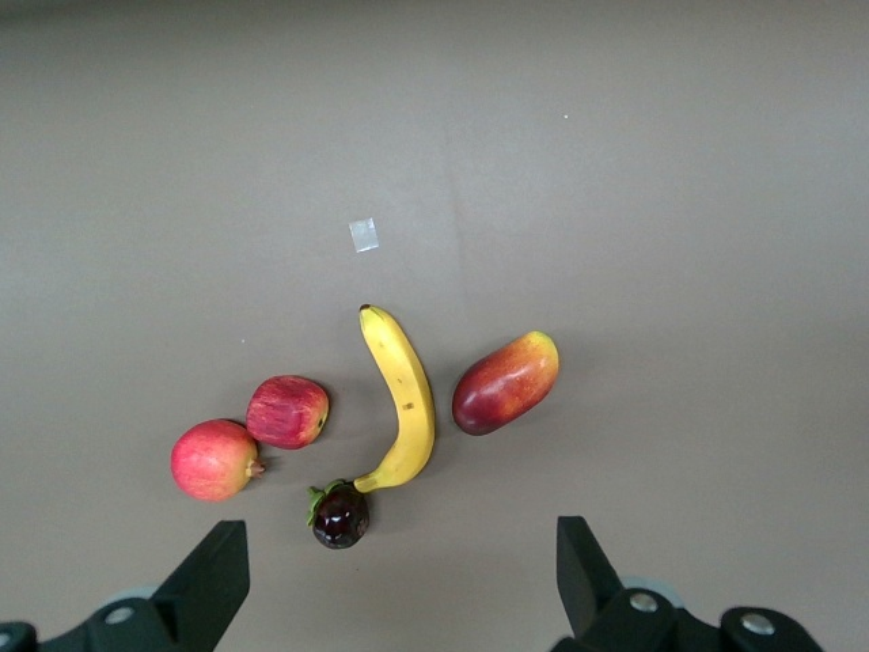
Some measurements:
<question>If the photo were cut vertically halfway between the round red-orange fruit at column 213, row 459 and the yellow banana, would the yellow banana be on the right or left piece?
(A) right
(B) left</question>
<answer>A</answer>
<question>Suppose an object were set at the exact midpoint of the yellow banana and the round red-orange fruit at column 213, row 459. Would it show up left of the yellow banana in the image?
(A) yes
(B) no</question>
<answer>A</answer>
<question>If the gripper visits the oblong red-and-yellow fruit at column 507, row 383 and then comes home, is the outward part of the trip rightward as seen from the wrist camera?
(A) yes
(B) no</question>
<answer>A</answer>
